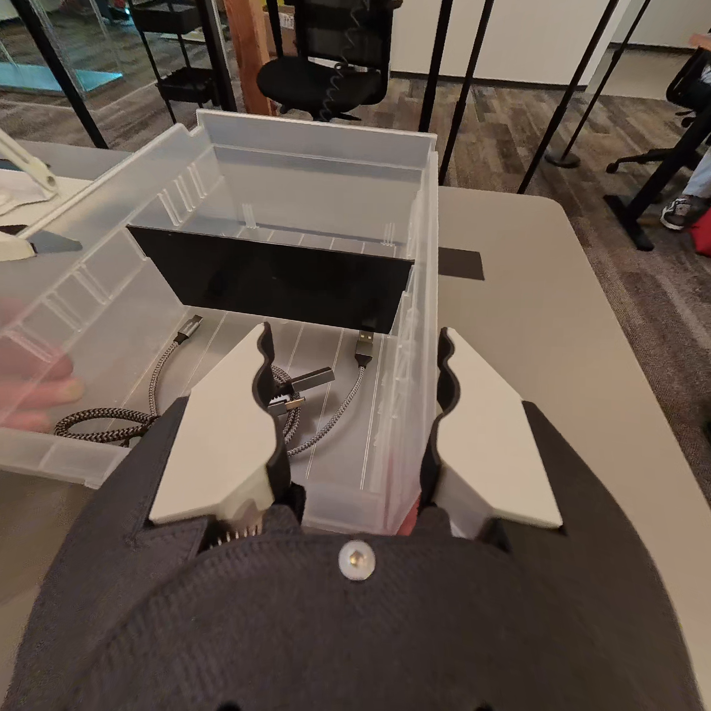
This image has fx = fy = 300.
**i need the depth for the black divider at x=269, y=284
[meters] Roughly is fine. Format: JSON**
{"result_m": 0.22}

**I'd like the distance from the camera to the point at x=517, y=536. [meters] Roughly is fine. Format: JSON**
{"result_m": 0.06}

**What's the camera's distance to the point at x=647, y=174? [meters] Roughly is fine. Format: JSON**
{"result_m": 2.17}

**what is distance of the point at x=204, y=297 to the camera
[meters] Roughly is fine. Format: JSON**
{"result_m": 0.24}

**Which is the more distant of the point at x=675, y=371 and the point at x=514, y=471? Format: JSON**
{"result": "point at x=675, y=371"}

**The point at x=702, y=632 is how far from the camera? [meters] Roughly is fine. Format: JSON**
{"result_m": 0.15}

